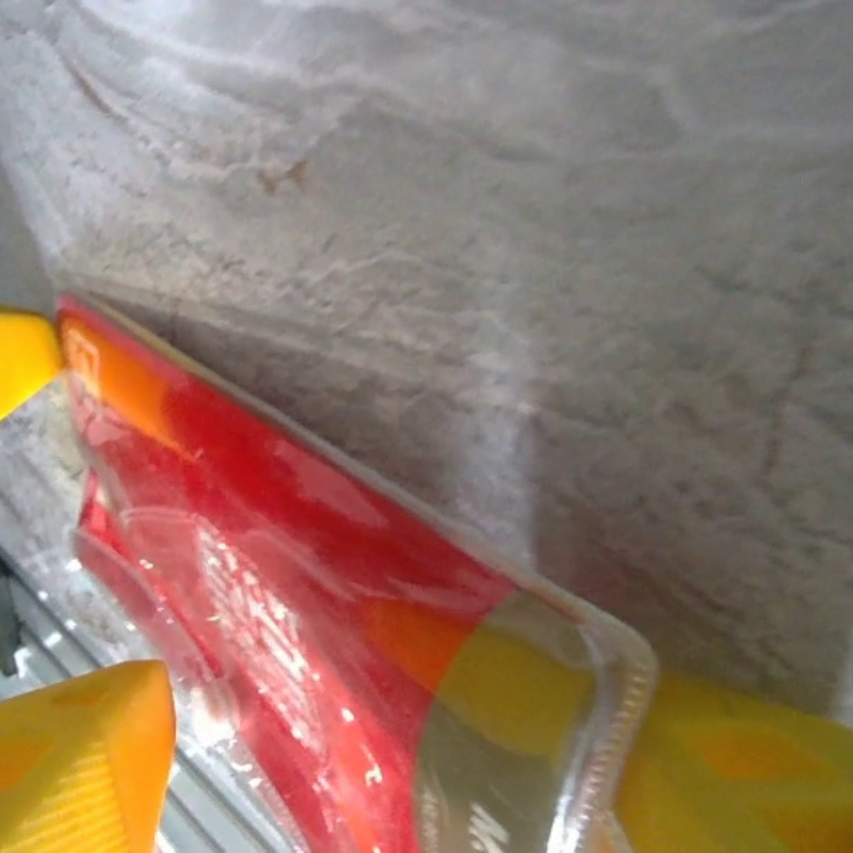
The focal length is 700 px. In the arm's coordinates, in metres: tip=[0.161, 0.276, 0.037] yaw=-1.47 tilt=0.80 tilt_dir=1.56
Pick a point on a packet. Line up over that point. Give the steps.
Packet: at (265, 569)
Going straight down, the gripper lands at: (363, 690)
Offset right in the picture ≈ -0.024 m
Offset up in the picture ≈ 0.007 m
Picture right, in the arm's axes = (cos(yaw), sin(yaw)) = (cos(-1.47), sin(-1.47)) = (0.101, -0.995)
Picture up, in the arm's axes = (-sin(yaw), cos(yaw)) = (0.995, 0.101)
Move = offset right × picture right + offset up × picture up = -0.024 × (0.101, -0.995) + 0.007 × (0.995, 0.101) = (0.005, 0.025) m
Target = tip + move = (0.161, 0.276) + (0.005, 0.025) = (0.166, 0.301) m
Length of the move = √(0.005² + 0.025²) = 0.025 m
Lined up to begin with (within 0.02 m)? 0.025 ≥ 0.02, so no
